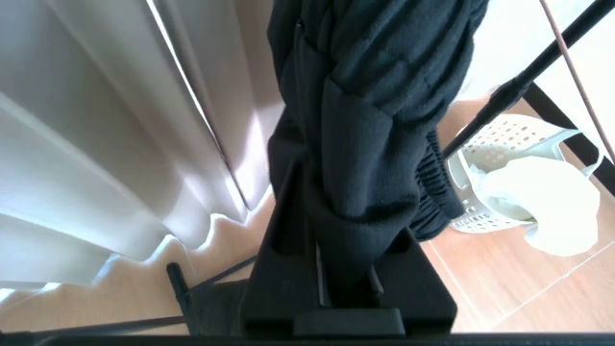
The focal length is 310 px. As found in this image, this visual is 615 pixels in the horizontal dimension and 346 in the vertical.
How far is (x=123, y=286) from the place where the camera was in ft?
3.64

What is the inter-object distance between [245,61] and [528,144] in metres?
1.06

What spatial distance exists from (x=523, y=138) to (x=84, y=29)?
4.266 feet

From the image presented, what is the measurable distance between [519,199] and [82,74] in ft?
3.76

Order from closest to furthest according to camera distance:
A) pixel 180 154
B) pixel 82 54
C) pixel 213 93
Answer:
pixel 82 54 < pixel 213 93 < pixel 180 154

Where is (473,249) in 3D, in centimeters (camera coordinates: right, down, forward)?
(64.7, 29.3, 120.8)

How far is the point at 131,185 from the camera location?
26.47 inches

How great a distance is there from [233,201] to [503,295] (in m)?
1.03

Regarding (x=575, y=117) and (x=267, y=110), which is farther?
(x=575, y=117)

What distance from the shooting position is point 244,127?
0.75 m

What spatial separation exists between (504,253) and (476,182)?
293 mm

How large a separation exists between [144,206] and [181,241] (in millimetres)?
469

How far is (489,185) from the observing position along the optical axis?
114.1cm

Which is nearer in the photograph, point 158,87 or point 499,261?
point 158,87

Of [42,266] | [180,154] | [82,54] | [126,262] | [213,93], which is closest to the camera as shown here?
[82,54]

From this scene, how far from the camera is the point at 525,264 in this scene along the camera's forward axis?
1.19 metres

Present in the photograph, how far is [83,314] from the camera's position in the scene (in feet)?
3.54

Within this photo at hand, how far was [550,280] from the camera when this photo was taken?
3.848 ft

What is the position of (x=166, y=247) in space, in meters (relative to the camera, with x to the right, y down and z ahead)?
(-0.515, 0.274, 1.162)

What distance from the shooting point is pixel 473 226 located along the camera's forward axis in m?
1.11

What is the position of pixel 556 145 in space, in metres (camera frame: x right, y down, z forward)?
(0.849, -0.095, 1.054)

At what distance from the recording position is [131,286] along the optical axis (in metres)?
1.11

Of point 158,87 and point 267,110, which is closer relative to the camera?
point 158,87
